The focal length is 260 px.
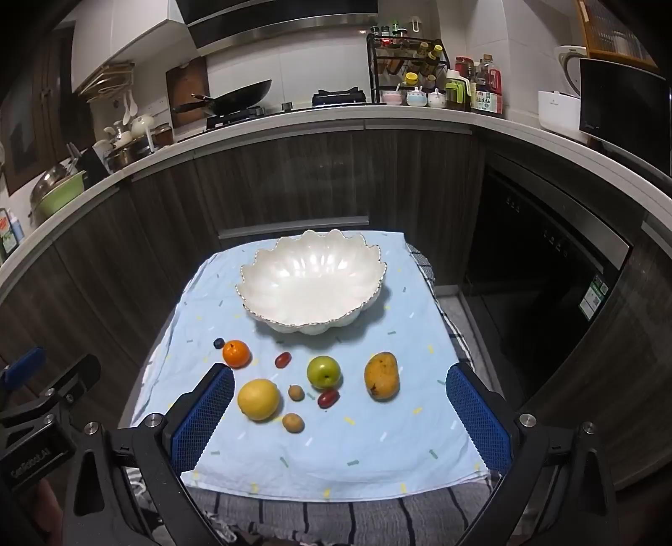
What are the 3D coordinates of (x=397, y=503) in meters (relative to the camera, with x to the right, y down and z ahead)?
(0.070, 0.256, 0.225)

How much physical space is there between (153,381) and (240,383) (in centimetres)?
18.2

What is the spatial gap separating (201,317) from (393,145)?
0.713 meters

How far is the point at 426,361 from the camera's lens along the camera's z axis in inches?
14.49

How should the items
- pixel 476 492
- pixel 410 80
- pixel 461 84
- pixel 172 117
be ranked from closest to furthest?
pixel 476 492
pixel 461 84
pixel 410 80
pixel 172 117

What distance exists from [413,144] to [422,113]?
11.1cm

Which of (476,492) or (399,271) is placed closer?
(476,492)

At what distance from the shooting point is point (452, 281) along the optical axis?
1050 mm

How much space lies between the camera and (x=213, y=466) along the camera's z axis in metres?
0.261

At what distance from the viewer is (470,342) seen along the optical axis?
89.3 centimetres

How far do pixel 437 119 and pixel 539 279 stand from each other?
54.8cm

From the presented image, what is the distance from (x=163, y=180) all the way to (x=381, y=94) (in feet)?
3.041

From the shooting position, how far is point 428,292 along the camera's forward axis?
47.6 cm

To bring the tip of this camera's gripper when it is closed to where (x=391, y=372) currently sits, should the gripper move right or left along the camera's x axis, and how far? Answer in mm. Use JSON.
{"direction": "right", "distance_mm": 68}

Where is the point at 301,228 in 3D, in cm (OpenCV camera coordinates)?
(-13.5, -21.7, 89.3)

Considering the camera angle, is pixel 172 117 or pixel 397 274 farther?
pixel 172 117

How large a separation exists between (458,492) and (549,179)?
60.7 centimetres

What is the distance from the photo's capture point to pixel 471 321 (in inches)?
36.87

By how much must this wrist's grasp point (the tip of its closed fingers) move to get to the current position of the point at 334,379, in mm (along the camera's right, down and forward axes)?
(-9, 86, 209)

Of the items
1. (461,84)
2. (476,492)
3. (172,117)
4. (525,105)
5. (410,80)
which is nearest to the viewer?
(476,492)

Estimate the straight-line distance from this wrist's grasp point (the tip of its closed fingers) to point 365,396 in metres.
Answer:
0.241

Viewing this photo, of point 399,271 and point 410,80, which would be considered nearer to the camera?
point 399,271

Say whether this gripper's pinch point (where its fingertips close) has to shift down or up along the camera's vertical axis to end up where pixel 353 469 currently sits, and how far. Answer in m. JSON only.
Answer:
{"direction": "down", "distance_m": 0.182}

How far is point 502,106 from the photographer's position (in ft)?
2.024

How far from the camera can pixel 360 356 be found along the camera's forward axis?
0.395m

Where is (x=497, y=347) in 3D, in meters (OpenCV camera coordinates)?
(0.524, 0.193, 0.735)

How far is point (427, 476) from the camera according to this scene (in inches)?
9.60
